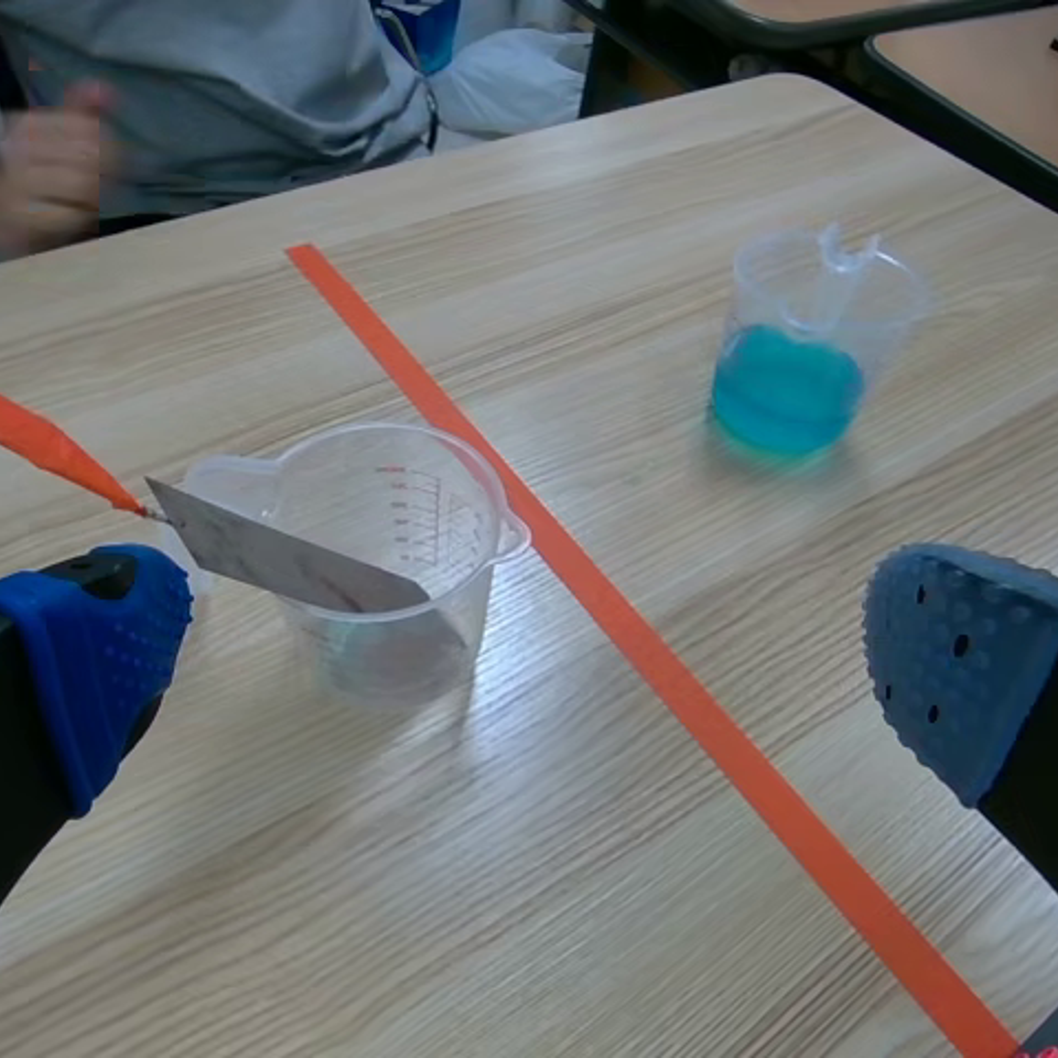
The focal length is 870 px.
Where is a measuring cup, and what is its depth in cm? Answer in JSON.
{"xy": [816, 331], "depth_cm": 40.1}
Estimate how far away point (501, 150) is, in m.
0.652
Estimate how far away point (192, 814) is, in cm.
32.6
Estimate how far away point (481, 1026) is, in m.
0.289
